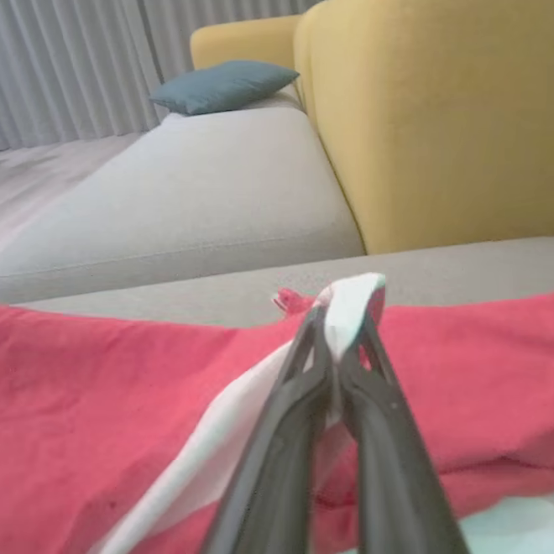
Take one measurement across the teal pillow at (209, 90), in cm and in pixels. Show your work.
Physical size ≈ 53.2 cm
Endpoints: (161, 105), (290, 68)
Apparent size = √((290 - 161)² + (105 - 68)²) = 134 px
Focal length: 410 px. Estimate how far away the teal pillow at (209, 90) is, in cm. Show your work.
Depth = focal length × physical size / apparent size = 410 × 53.2 / 134 = 162.8 cm
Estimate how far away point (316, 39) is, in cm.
111.6
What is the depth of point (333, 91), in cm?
81.4
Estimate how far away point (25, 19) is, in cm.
297.7
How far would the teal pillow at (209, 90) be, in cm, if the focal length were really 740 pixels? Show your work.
Depth = focal length × physical size / apparent size = 740 × 53.2 / 134 = 293.8 cm
